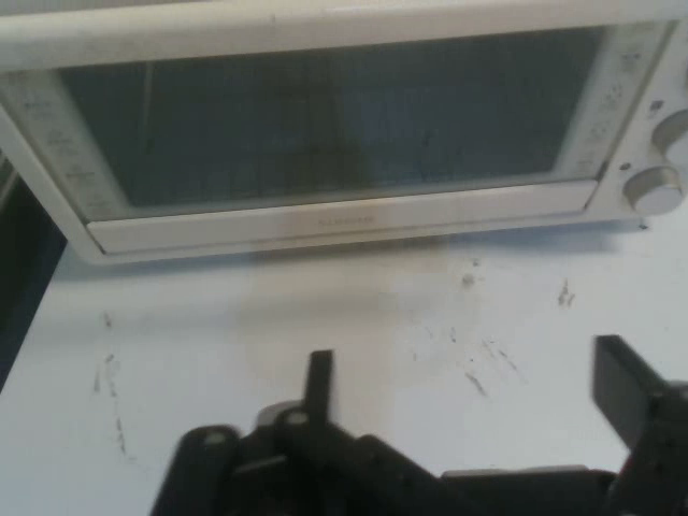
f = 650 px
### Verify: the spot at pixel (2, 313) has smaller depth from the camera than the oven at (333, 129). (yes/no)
No.

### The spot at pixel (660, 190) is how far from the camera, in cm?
Estimated at 46.0 centimeters.

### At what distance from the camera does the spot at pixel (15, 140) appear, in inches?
About 15.0 inches from the camera.

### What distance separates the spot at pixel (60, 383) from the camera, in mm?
Looks like 491 millimeters.

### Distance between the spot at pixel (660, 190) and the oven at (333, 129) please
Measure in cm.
Looks like 23.7 centimeters.

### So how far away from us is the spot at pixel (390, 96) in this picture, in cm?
Roughly 38.3 centimeters.

